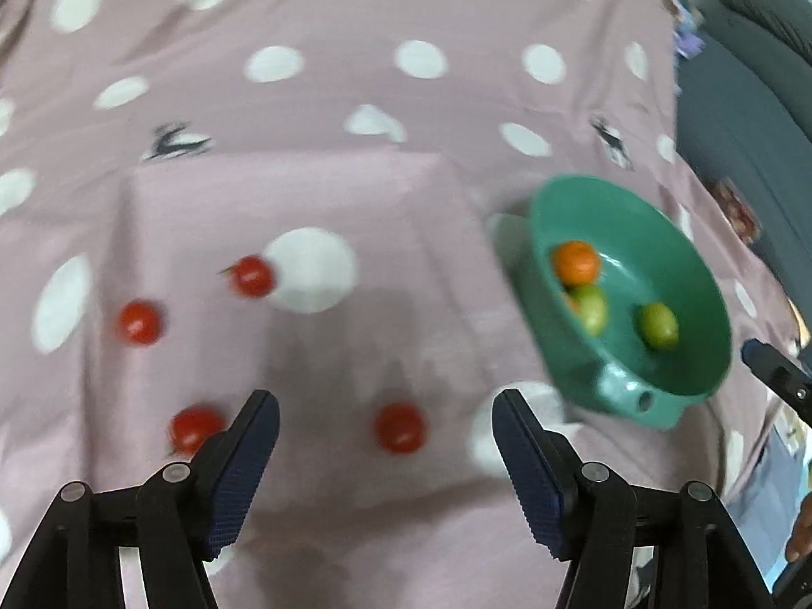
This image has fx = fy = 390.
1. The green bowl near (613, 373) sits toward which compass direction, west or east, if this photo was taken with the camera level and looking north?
east
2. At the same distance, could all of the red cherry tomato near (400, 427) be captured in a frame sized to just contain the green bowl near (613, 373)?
yes
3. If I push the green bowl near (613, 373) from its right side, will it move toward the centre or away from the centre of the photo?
toward the centre
